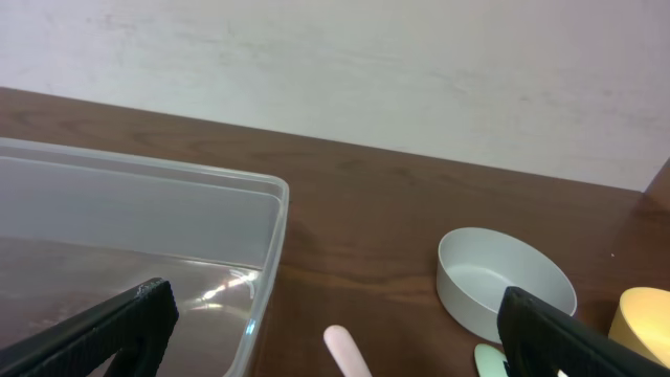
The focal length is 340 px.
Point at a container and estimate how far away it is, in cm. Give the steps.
Location: (489, 262)
Endpoints: (441, 300), (549, 258)
Apparent size = sqrt((549 - 441)^2 + (300 - 258)^2) = 116 px
True size ≈ 11.4 cm
Depth = focal length * true size / apparent size = 340 * 11.4 / 116 = 33.4 cm
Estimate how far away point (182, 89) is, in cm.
57.9
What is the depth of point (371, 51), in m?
0.527
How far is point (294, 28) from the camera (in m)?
0.517
